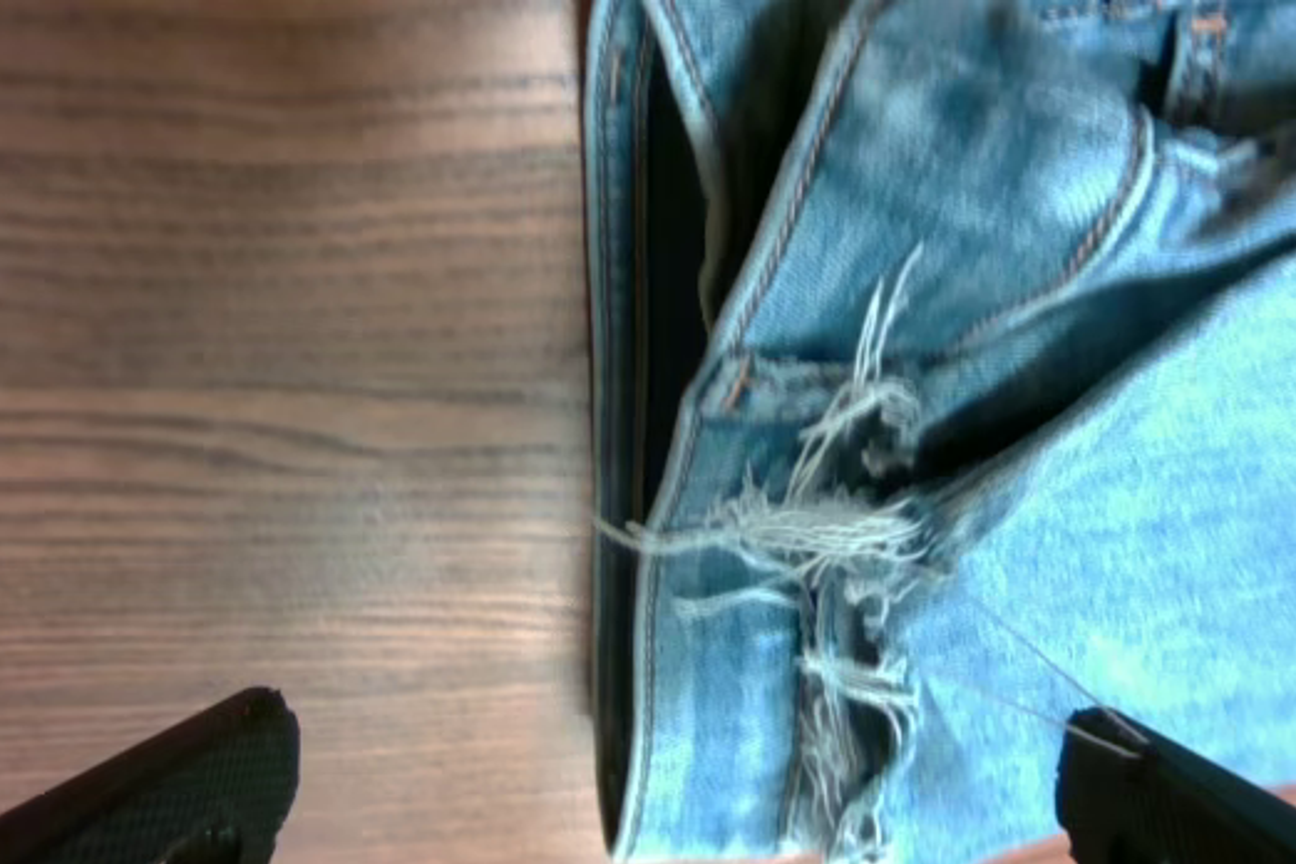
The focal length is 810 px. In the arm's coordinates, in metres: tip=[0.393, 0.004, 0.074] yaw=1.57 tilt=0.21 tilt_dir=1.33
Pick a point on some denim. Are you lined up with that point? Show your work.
Denim: pixel (937, 520)
Going straight down, the gripper lands at: (598, 429)
Offset right in the picture ≈ 0.053 m
Offset up in the picture ≈ -0.001 m
Picture right, in the arm's axes = (cos(yaw), sin(yaw)) = (cos(1.57), sin(1.57)) = (0.001, 1.000)
Picture up, in the arm's axes = (-sin(yaw), cos(yaw)) = (-1.000, 0.001)
Move = offset right · picture right + offset up · picture up = 0.053 · (0.001, 1.000) + (-0.001) · (-1.000, 0.001) = (0.001, 0.053) m
New position = tip + move = (0.393, 0.004) + (0.001, 0.053) = (0.394, 0.057) m
Distance to move = √(0.001² + 0.053²) = 0.053 m
Lined up (within 0.02 m)? 0.053 ≥ 0.02, so no
